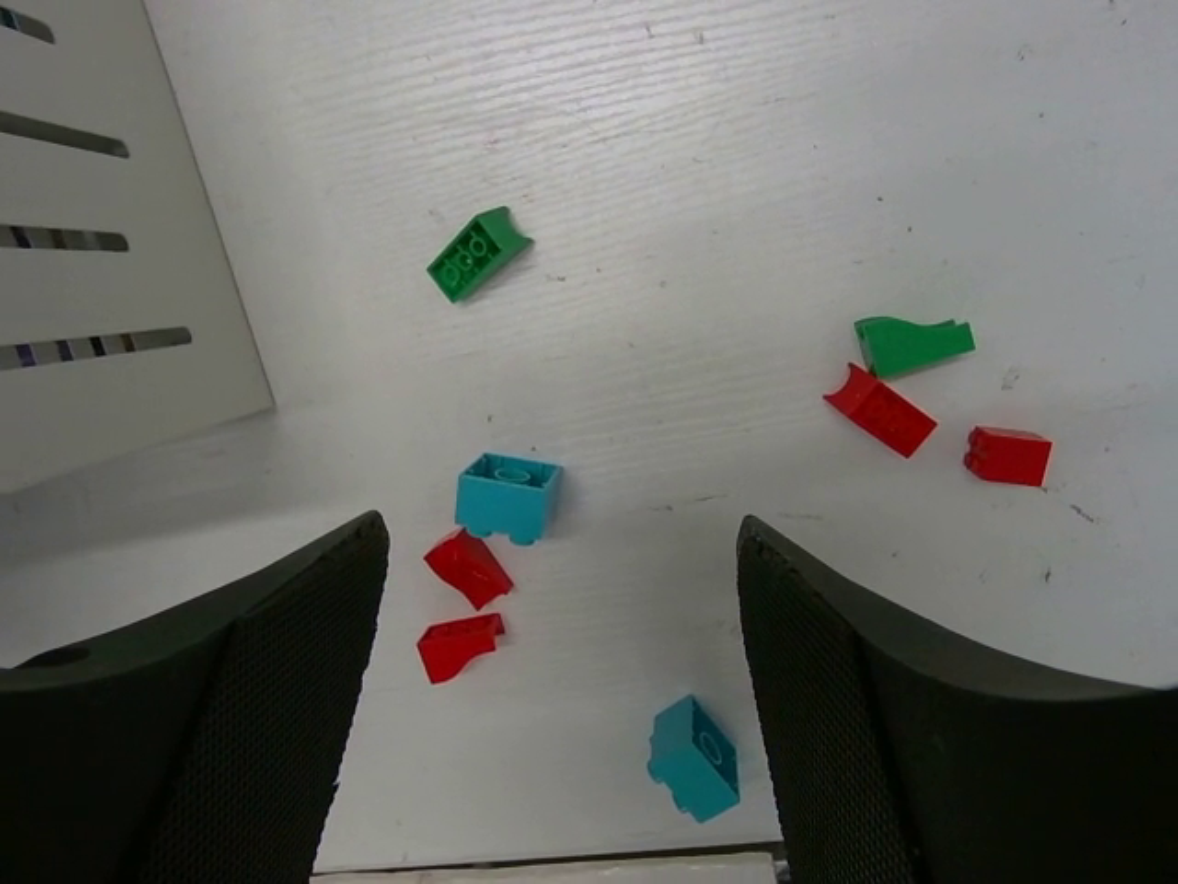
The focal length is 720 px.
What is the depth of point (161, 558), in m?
0.32
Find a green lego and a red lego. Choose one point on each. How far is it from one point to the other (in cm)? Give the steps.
Green lego: pixel (488, 240), depth ≈ 24.7 cm
Red lego: pixel (873, 406), depth ≈ 24.1 cm
Difference in the image plane ≈ 14.2 cm
Depth difference = 24.7 − 24.1 = 0.6 cm
Total distance = √(difference in the image plane² + depth difference²) = √(14.2² + 0.6²) = 14.2 cm
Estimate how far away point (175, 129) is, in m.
0.26
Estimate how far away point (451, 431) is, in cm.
28.2
